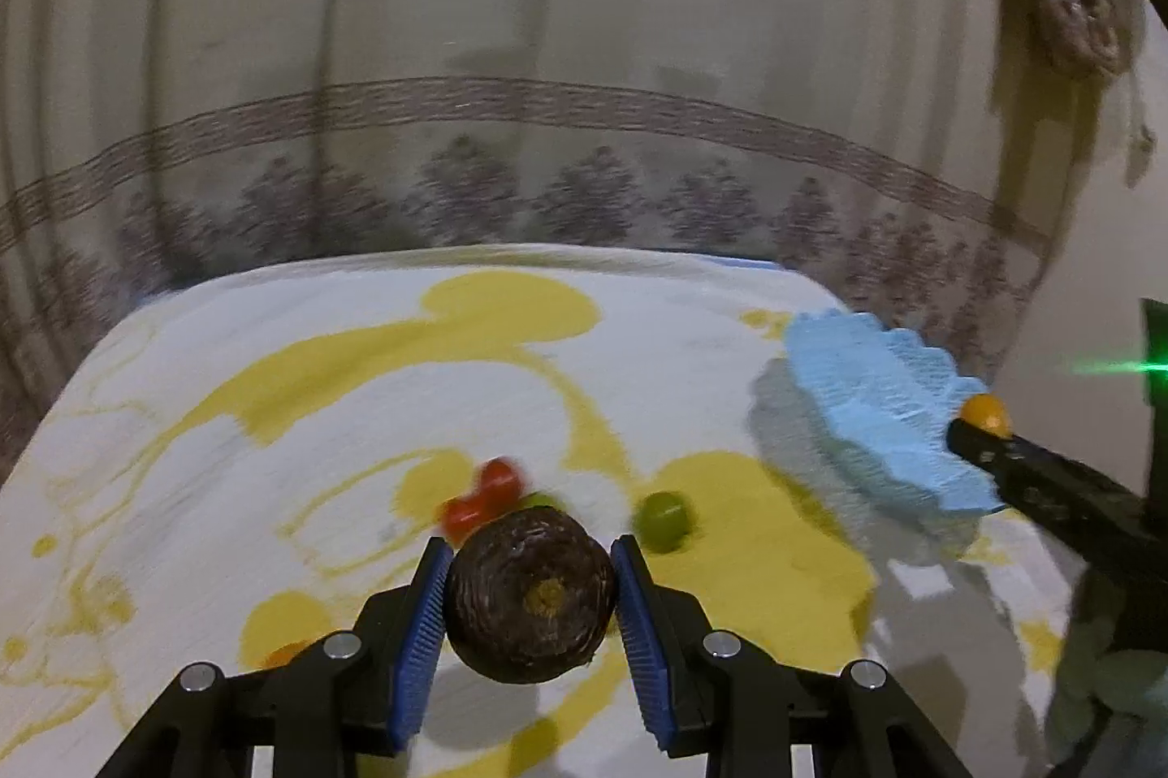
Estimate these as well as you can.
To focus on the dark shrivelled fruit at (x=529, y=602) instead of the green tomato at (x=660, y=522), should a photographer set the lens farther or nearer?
nearer
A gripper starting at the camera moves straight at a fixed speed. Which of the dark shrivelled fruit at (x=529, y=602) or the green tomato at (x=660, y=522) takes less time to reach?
the dark shrivelled fruit
